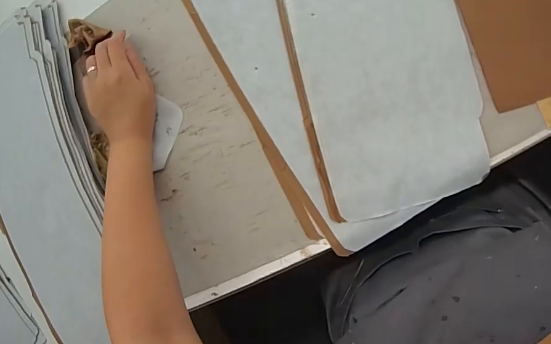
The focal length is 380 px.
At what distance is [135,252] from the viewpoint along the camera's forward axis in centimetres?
31.5

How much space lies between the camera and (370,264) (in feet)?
1.41

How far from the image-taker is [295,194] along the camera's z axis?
15.31 inches

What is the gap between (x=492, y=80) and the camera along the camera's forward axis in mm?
336

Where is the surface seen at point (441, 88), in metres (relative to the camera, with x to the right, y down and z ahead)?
(0.164, -0.084, 0.347)

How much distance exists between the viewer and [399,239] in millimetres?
423

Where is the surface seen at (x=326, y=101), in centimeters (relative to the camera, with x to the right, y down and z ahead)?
(5.0, -7.0, 37.4)

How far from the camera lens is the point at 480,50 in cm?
33.5

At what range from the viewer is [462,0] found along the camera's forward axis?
33.3 cm

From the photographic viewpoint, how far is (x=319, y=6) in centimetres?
36.5

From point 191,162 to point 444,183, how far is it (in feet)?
0.88

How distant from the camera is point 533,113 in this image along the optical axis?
329mm

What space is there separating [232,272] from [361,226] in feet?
0.50

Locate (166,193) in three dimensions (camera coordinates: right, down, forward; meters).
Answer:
(-0.126, 0.025, 0.421)
